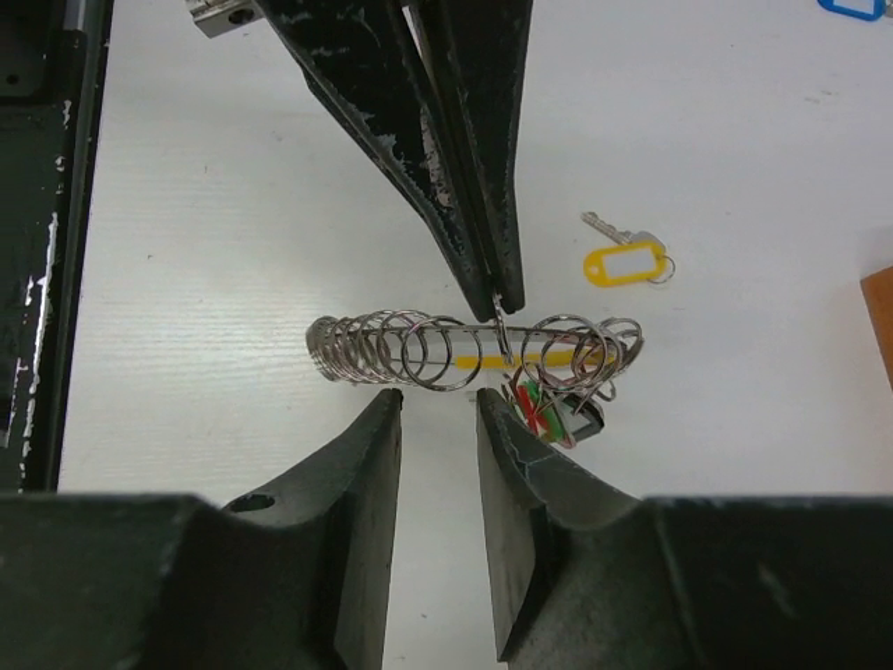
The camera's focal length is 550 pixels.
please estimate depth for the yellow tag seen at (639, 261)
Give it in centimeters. Approx. 31.2 cm
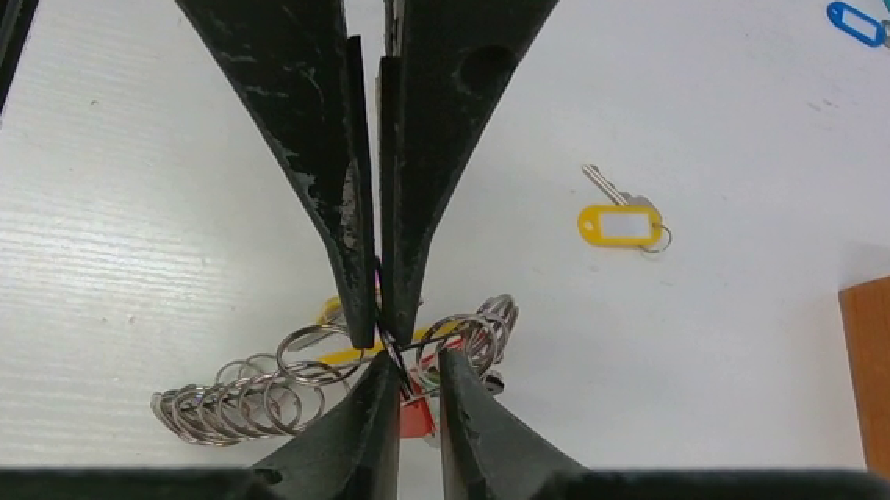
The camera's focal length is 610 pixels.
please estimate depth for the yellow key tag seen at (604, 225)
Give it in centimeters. Approx. 32.2 cm
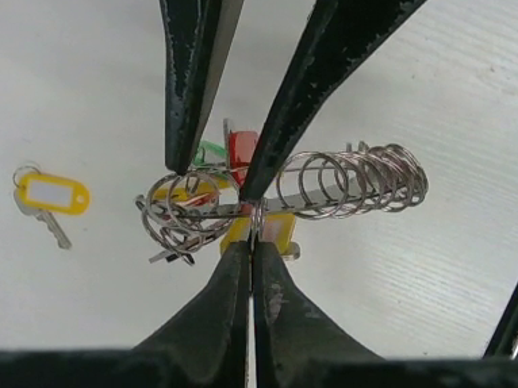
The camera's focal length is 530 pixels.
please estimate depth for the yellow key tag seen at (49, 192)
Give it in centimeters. Approx. 34.6 cm
